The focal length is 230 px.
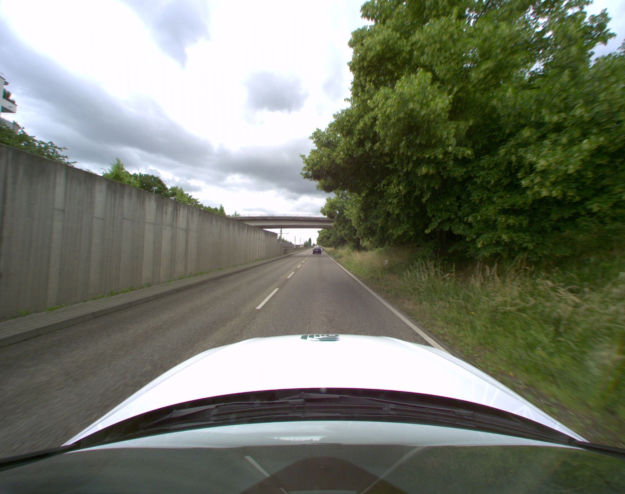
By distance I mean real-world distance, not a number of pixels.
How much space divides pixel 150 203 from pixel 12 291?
14.6 feet

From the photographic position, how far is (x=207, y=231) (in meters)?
12.6

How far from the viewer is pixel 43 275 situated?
202 inches

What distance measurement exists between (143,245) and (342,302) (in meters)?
7.05

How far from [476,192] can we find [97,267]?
10.0m

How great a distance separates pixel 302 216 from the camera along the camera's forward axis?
126 feet

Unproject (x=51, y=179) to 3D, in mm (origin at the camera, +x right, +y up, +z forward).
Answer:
(-5976, 1473, 5274)

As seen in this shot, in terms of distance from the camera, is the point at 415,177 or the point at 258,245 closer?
the point at 415,177

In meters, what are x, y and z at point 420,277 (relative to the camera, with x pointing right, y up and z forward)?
(3.23, -0.99, 7.30)

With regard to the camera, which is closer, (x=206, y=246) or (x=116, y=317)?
(x=116, y=317)

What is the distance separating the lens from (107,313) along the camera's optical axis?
5525 millimetres

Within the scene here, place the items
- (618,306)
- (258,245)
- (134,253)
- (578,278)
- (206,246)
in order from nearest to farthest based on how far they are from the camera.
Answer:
1. (618,306)
2. (578,278)
3. (134,253)
4. (206,246)
5. (258,245)

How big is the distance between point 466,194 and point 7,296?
33.7 feet

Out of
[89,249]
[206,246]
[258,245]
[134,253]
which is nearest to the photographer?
[89,249]

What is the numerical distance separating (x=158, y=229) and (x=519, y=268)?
11.6m

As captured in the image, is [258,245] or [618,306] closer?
[618,306]

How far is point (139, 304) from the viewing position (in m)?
6.50

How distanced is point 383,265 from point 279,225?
29.7m

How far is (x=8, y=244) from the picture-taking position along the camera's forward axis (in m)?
4.54

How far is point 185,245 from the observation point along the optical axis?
10.6 m

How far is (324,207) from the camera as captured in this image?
23.3 m

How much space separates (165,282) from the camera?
9266 mm

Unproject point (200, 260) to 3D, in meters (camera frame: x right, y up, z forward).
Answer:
(-5.97, -0.77, 12.01)
